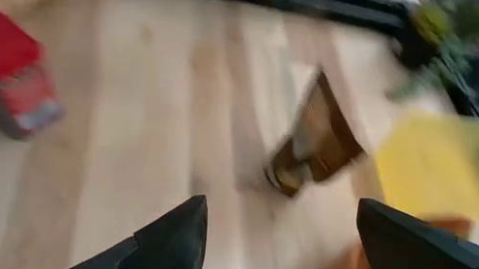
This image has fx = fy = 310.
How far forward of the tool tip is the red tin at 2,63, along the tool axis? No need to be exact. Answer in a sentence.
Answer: Along the gripper's pointing direction, the red tin at 2,63 lies ahead of the fingertips by 5 in.
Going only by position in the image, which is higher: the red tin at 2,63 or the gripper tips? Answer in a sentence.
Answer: The red tin at 2,63 is higher in the image.
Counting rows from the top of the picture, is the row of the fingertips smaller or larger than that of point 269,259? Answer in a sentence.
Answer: The row number is smaller for the fingertips.
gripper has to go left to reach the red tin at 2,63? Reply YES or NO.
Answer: YES
